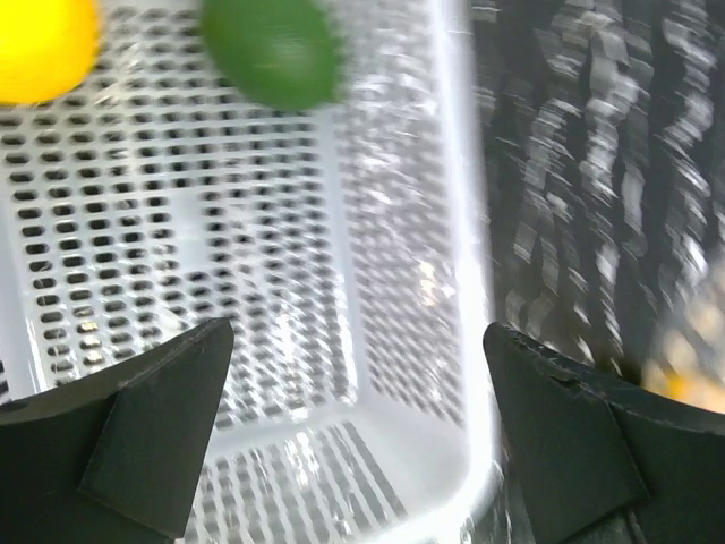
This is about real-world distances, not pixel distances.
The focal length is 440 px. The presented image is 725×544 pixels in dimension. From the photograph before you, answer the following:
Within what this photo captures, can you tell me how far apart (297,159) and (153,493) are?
0.225 m

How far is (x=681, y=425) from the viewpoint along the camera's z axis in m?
0.064

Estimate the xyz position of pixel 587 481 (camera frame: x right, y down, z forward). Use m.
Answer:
(0.041, 0.038, 0.081)

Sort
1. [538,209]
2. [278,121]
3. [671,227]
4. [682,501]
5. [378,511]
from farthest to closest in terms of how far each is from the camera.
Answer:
1. [671,227]
2. [538,209]
3. [278,121]
4. [378,511]
5. [682,501]

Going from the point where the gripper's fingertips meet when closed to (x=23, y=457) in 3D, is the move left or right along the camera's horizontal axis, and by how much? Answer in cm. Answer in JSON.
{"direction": "left", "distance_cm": 4.6}

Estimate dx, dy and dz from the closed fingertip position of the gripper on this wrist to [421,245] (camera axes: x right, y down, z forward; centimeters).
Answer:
(3.4, -3.6, 9.4)

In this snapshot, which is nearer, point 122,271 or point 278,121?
point 122,271

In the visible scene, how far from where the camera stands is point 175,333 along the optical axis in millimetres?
265

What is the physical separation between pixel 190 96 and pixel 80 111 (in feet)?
0.192

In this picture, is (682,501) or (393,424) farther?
(393,424)

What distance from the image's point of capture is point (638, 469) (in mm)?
65

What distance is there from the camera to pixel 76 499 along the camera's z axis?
2.84 inches

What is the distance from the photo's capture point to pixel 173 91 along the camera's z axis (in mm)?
255

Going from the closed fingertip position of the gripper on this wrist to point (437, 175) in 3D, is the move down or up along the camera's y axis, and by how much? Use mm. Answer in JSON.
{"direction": "up", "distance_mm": 71}

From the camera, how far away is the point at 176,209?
26.1 cm

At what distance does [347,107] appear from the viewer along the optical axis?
0.901 feet

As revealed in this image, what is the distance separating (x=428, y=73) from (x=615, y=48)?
10.87 inches

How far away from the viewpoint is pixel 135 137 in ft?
0.819

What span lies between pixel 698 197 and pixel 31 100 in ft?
1.795

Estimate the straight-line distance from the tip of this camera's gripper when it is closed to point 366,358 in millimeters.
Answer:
160

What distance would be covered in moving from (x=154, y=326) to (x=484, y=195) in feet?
0.829

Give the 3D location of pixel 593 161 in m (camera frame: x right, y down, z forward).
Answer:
(0.202, -0.101, 0.387)

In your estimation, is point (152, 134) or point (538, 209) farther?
point (538, 209)

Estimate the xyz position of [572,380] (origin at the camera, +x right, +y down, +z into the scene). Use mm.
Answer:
(44, 22, 92)

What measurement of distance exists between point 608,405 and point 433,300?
0.544 ft

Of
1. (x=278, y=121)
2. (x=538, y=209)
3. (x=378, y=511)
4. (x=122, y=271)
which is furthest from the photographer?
(x=538, y=209)

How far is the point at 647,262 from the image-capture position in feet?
1.382
